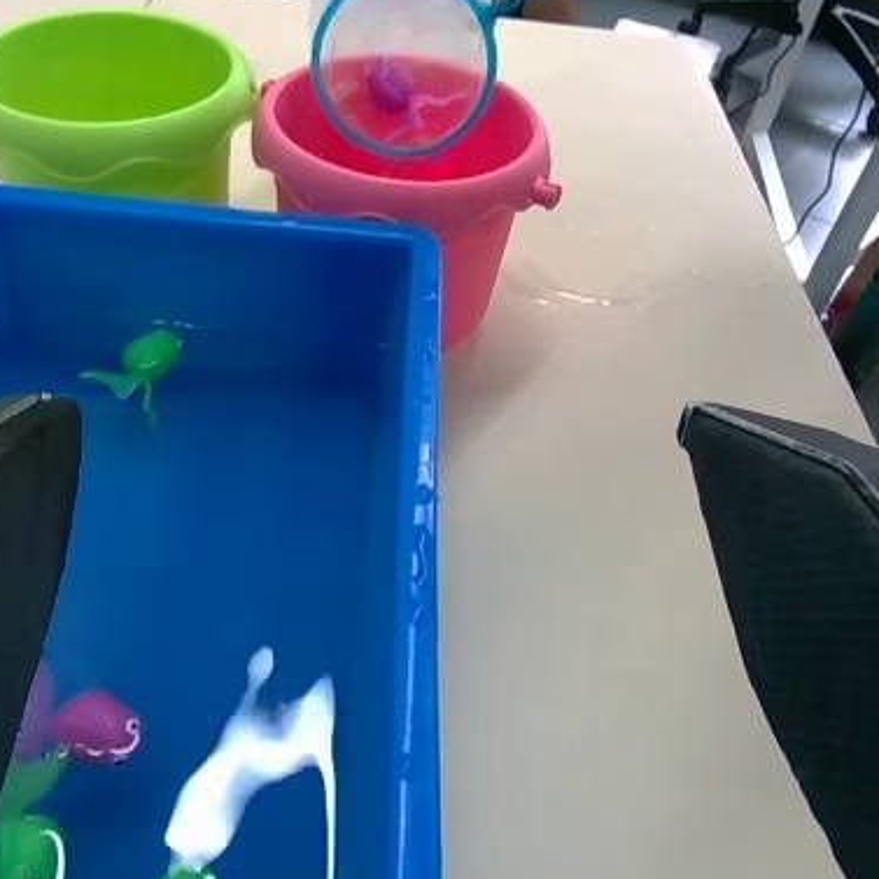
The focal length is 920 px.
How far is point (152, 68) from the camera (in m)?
0.411
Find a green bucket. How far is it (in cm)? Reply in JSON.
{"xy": [94, 101], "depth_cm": 41.1}
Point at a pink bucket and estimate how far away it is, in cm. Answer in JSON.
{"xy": [467, 192], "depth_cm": 31.8}
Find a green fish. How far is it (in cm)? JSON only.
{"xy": [152, 355], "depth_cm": 33.0}
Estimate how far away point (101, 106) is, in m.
0.412
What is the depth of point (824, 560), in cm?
7.5
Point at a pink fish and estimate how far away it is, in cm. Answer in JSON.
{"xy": [94, 723], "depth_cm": 22.4}
